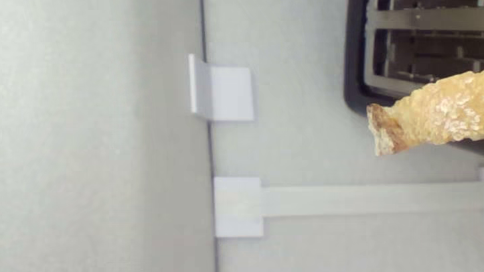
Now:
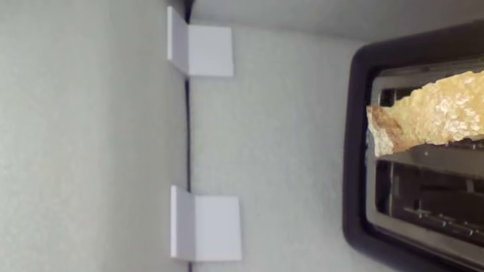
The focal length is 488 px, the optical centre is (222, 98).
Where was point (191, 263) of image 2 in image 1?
[209, 122]
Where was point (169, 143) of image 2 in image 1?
[186, 21]
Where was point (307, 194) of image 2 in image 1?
[311, 67]
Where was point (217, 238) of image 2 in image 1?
[231, 105]
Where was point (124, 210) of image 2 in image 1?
[151, 74]
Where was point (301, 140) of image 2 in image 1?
[307, 19]
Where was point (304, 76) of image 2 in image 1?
out of view
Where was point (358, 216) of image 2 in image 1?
[357, 81]
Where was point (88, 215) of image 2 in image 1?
[123, 76]
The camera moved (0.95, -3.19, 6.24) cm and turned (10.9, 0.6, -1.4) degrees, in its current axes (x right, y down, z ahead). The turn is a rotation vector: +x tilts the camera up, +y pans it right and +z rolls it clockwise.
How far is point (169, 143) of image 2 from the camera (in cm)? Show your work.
In image 1: (186, 21)
Lens distortion: small
Without the rotation = (186, 21) rotated by (-10.9, -0.6, 1.4) degrees = (182, 114)
Parallax in y = 114 - 143 = -29 px
Pixels from centre = 114 - 98 = 16 px
Depth = (focal length * move down - pixels from centre * move ahead) / parallax = (488 * (-3.19) - 16 * 6.24) / (-29) = (-1556.72 - 99.84) / (-29) = -1656.56 / (-29) = 57.1 cm
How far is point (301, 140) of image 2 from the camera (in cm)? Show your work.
In image 1: (307, 19)
Lens distortion: small
Without the rotation = (307, 19) rotated by (-10.9, -0.6, 1.4) degrees = (301, 115)
Parallax in y = 115 - 140 = -25 px
Pixels from centre = 115 - 98 = 17 px
Depth = (focal length * move down - pixels from centre * move ahead) / parallax = (488 * (-3.19) - 17 * 6.24) / (-25) = (-1556.72 - 106.08) / (-25) = -1662.8 / (-25) = 66.5 cm
